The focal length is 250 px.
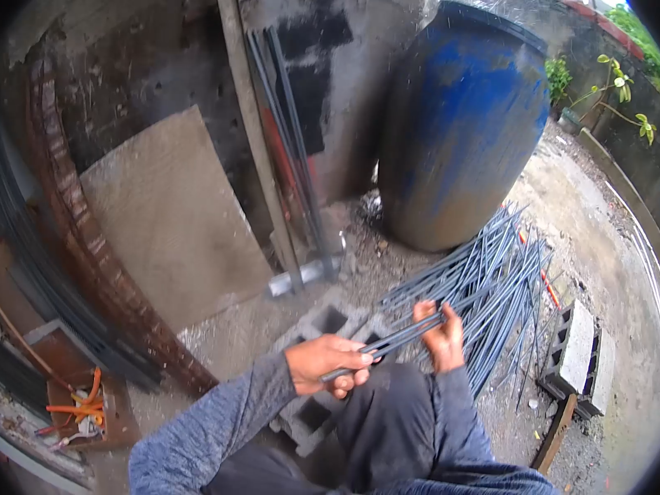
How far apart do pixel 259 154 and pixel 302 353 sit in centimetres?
37.5

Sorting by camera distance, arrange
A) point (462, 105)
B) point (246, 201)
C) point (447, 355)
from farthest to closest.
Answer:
1. point (246, 201)
2. point (462, 105)
3. point (447, 355)

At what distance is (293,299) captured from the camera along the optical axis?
0.819 meters

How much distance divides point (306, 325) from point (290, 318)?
0.199m

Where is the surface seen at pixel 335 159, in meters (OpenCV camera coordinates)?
(0.021, -0.309, 0.854)

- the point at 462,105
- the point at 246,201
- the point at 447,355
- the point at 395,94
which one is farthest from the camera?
the point at 246,201

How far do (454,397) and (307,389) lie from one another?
268 millimetres

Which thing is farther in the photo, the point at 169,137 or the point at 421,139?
the point at 421,139

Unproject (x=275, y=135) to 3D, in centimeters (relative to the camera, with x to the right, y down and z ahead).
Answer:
(-12.8, -26.6, 55.4)

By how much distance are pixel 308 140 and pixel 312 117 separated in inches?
3.07

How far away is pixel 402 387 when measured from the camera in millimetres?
332

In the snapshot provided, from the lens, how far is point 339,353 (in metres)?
0.305

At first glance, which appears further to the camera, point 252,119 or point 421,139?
point 421,139

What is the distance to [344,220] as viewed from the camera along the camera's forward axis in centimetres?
101.9

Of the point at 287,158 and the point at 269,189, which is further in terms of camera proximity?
the point at 287,158

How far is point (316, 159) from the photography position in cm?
81.2

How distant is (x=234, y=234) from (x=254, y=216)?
0.571ft

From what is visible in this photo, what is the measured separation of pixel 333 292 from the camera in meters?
0.653

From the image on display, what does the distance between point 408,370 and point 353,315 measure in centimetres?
25.7

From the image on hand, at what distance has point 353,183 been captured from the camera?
1034 mm

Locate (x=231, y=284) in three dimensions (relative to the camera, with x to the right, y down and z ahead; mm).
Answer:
(-297, 112, 724)

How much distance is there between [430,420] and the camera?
322mm

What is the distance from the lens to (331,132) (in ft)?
2.443
